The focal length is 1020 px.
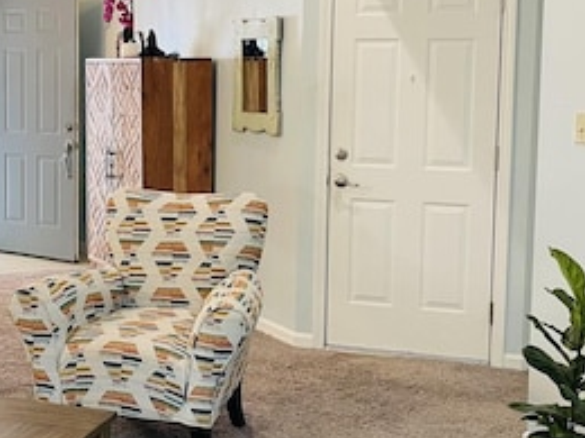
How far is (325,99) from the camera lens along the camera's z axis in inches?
201

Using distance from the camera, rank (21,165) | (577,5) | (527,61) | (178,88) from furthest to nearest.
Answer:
(21,165), (178,88), (527,61), (577,5)

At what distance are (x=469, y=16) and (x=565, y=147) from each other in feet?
4.71

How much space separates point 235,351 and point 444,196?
1.90 m

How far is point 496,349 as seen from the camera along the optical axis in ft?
16.5

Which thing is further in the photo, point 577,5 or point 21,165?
point 21,165

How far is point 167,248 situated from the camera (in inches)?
161

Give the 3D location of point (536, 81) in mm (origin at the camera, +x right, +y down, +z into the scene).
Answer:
(1107, -635, 4845)

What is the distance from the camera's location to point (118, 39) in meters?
6.77

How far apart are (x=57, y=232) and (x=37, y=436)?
4.72 metres

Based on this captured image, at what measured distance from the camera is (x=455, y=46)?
494 cm

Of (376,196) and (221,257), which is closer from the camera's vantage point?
(221,257)

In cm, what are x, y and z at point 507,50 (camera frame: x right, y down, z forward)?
(98, -79, 486)

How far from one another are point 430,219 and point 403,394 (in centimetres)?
94

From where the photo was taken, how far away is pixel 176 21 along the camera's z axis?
20.3 feet

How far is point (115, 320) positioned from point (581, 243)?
167cm

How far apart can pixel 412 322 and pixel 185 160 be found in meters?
1.60

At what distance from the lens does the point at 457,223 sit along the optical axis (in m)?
5.03

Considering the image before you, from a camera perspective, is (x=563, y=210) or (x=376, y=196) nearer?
(x=563, y=210)

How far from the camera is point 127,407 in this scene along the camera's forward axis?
3.47 metres

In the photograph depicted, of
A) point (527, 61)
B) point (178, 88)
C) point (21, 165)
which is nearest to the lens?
point (527, 61)

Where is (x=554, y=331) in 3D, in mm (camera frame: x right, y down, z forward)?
(853, 367, 3542)

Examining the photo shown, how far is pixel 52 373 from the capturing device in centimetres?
351
